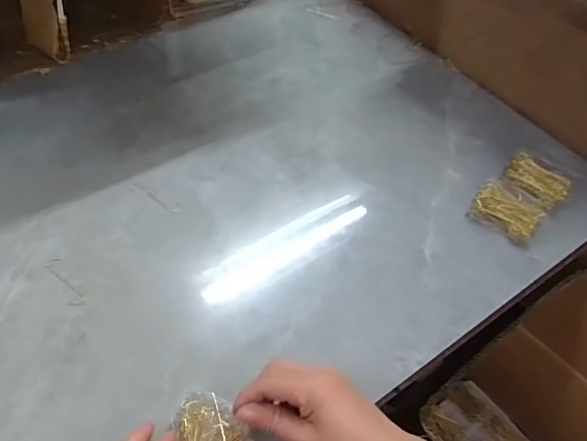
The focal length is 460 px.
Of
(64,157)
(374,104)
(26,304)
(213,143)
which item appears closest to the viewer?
(26,304)

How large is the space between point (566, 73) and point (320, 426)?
0.614 m

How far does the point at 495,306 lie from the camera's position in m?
0.498

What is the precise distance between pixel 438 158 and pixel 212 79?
0.316 meters

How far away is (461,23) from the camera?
761mm

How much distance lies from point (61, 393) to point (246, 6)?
2.206 ft

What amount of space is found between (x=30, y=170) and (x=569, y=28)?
0.693 metres

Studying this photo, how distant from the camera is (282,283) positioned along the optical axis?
47.1 centimetres

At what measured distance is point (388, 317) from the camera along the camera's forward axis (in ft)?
1.530

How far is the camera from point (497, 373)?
843mm

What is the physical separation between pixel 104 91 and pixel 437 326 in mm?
499

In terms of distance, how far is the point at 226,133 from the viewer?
1.957 ft

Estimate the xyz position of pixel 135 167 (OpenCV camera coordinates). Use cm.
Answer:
(-18.9, -6.1, 53.7)

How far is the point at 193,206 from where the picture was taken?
0.520 metres

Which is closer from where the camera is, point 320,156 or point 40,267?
point 40,267

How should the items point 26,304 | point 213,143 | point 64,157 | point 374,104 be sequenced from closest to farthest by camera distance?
point 26,304 < point 64,157 < point 213,143 < point 374,104

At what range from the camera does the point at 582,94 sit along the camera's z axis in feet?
2.231

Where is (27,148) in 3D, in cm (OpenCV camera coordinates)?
(-31.7, -8.6, 52.7)

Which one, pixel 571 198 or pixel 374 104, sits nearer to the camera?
pixel 571 198

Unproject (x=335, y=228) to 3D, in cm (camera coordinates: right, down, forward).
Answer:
(4.3, 1.1, 52.1)

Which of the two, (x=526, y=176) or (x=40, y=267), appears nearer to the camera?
(x=40, y=267)

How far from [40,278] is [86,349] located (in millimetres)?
95

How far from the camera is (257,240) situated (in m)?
0.504
